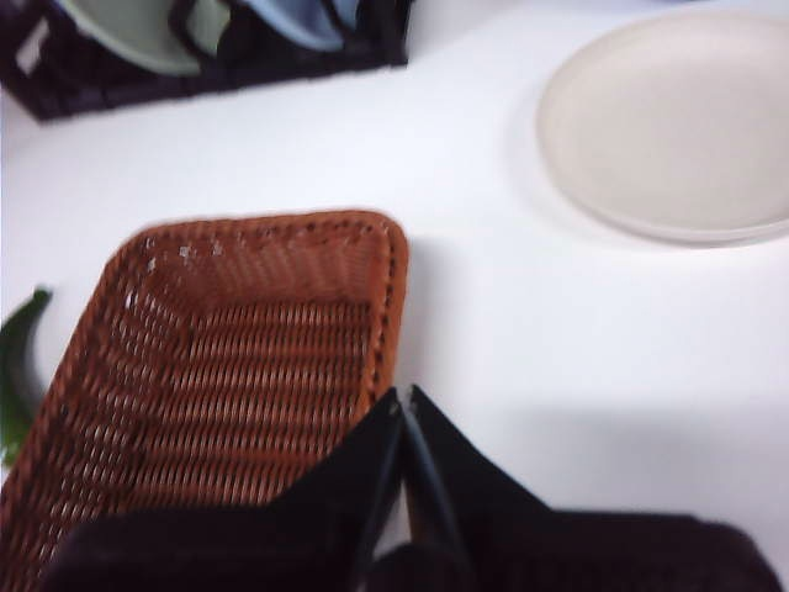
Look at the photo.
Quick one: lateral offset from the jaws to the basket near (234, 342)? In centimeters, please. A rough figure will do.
Left: 11 cm.

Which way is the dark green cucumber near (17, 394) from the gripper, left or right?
Left.

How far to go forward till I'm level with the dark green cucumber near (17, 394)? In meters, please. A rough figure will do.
0.22 m.

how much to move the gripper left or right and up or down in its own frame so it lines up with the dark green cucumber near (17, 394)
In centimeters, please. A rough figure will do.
Left: 27 cm, down: 13 cm.

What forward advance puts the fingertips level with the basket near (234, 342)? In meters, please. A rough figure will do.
0.22 m.

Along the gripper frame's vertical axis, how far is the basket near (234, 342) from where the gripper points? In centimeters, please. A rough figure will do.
Down: 9 cm.

